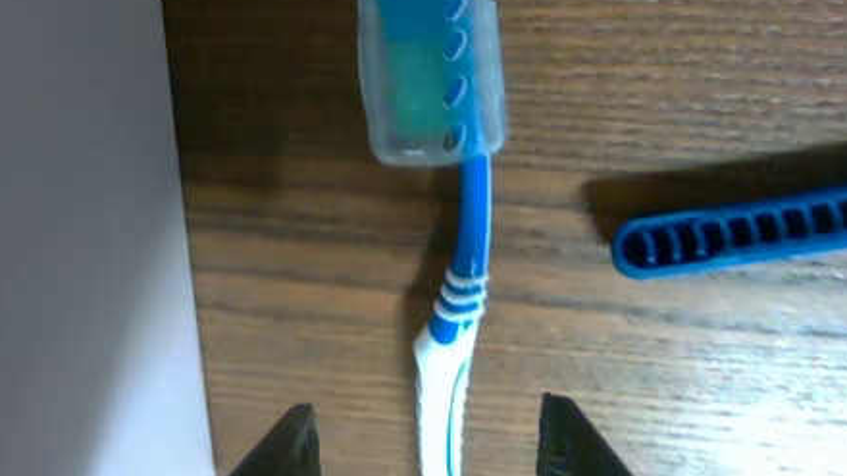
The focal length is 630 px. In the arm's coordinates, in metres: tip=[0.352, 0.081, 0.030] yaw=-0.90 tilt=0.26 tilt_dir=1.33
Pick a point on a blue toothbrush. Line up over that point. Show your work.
Blue toothbrush: pixel (432, 52)
Spot straight below the gripper: (434, 339)
Error right in the picture: about -0.001 m
Error up in the picture: about 0.057 m
Picture right, in the arm's axes = (cos(yaw), sin(yaw)) = (cos(-0.90), sin(-0.90)) = (0.622, -0.783)
Picture up, in the arm's axes = (-sin(yaw), cos(yaw)) = (0.783, 0.622)
Move = error right * picture right + error up * picture up = -0.001 * (0.622, -0.783) + 0.057 * (0.783, 0.622) = (0.044, 0.036) m
Target = tip + move = (0.352, 0.081) + (0.044, 0.036) = (0.396, 0.117) m
Distance to move = sqrt(0.044^2 + 0.036^2) = 0.057 m
Lined up to begin with (within 0.02 m)? 0.057 >= 0.02, so no
